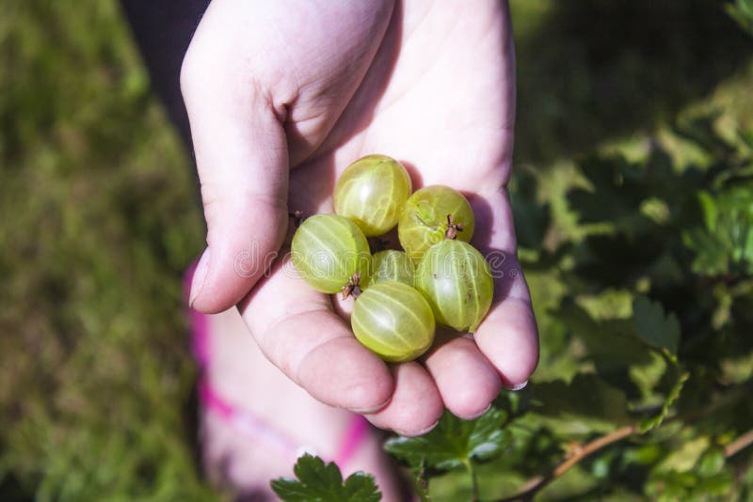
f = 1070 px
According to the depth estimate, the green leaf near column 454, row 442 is 247 millimeters from the camera.
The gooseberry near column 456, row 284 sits 251 millimeters from the camera.
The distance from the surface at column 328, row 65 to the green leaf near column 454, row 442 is 109 millimeters.
